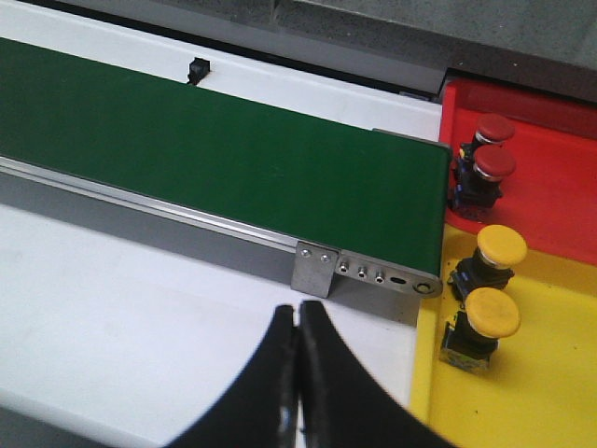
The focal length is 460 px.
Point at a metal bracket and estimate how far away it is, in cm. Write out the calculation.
Position in the image: (315, 261)
Opposite edges: (294, 265), (333, 275)
Span in pixels = sqrt((333 - 294)^2 + (275 - 265)^2) = 40 px
Actual span ≈ 3.3 cm
Depth = focal length * actual span / span in pixels = 460 * 3.3 / 40 = 38.0 cm
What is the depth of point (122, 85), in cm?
45.5
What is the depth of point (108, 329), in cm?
37.0
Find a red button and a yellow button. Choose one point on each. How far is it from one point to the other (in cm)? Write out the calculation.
Red button: pixel (496, 128), depth ≈ 44.7 cm
Yellow button: pixel (494, 315), depth ≈ 31.7 cm
Gap across the image ≈ 16.2 cm
Depth gap = 44.7 - 31.7 = 13.0 cm
Straight-line distance = sqrt(gap across the image^2 + depth gap^2) = sqrt(16.2^2 + 13.0^2) = 20.8 cm
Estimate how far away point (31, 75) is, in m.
0.46
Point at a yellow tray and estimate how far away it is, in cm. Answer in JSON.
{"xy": [534, 399], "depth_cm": 35.7}
